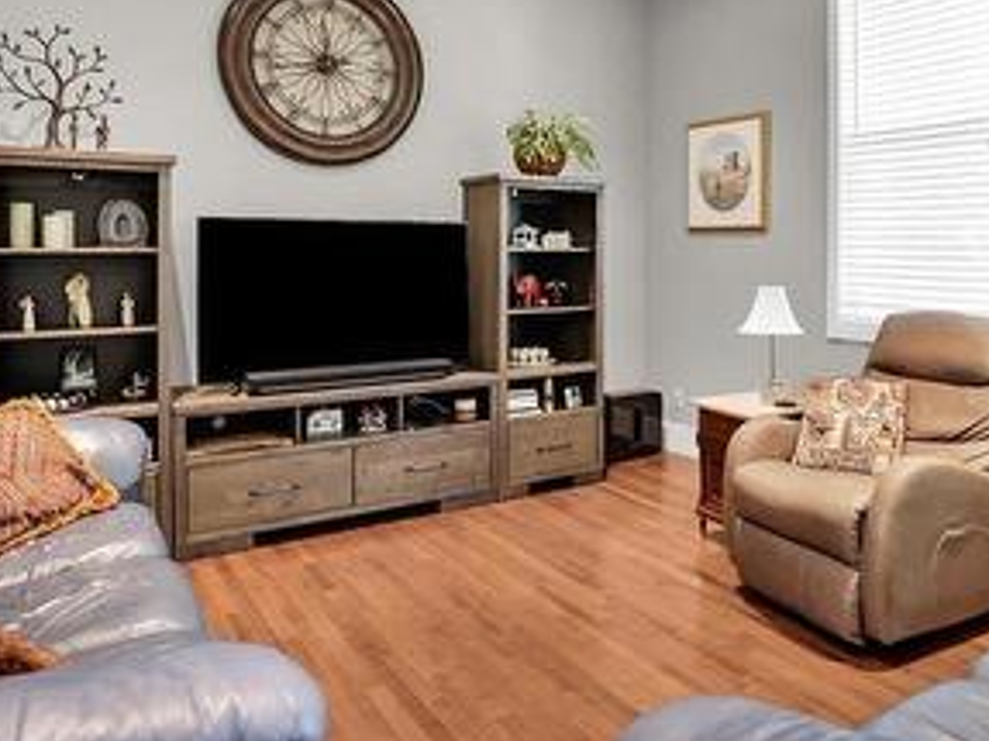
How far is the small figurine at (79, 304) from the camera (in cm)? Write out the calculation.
Opposite edges: (77, 271), (84, 330)
Actual size ~ 23.1 cm
Size in the image = sqrt((84 - 77)**2 + (330 - 271)**2) = 59 px
Focal length ~ 840 px
Depth = focal length * actual size / size in the image = 840 * 23.1 / 59 = 328.9 cm
